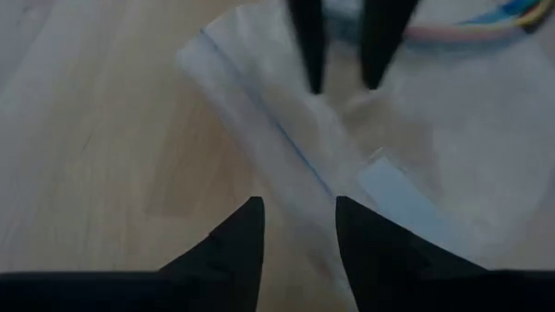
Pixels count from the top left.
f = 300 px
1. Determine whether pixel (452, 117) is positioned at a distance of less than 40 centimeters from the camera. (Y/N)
Y
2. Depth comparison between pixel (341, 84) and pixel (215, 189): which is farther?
Pixel (341, 84)
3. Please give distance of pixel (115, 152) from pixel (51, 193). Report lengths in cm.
3.0 centimeters
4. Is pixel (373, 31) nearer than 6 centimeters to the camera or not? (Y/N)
N
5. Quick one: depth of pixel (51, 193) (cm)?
12.5 centimeters
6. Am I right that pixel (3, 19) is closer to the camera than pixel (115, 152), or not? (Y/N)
N
